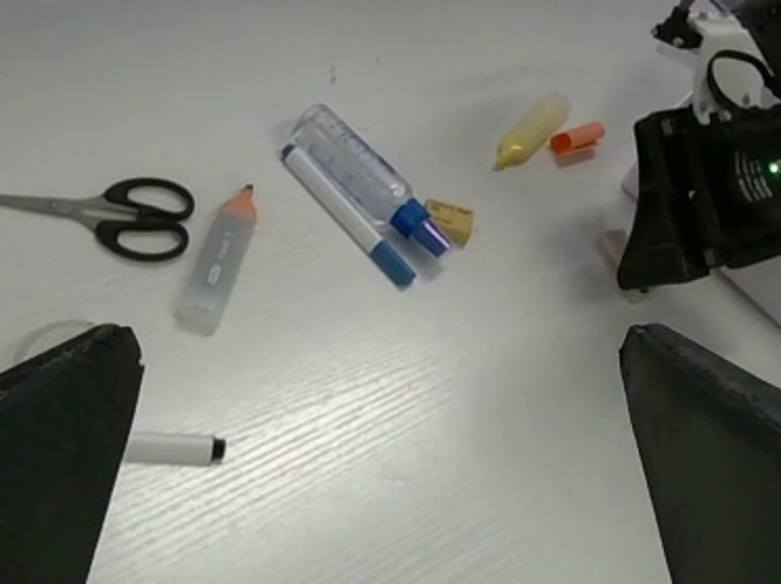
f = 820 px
Lining my fingers up with the scissors @ 114,216 takes a sideways move of 16.3 centimeters left.
Along the tool axis, the bottle @ 323,135 sits beyond the tool tip by 30.6 centimeters.
Relative to the gripper, the marker @ 331,197 is on the left.
